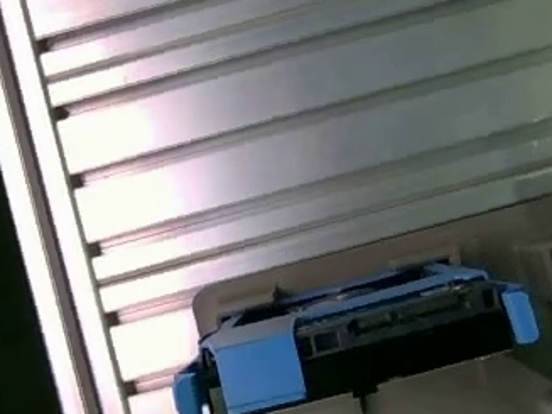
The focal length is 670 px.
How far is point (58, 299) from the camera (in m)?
0.372
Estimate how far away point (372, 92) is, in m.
0.374
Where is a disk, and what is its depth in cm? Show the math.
Position in the image: (350, 340)
Endpoints: (174, 382), (530, 294)
Apparent size = √((530 - 174)² + (382 - 294)²) = 367 px
Physical size ≈ 11.3 cm
Distance = focal length · physical size / apparent size = 670 · 11.3 / 367 = 20.6 cm
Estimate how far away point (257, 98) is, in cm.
37.5
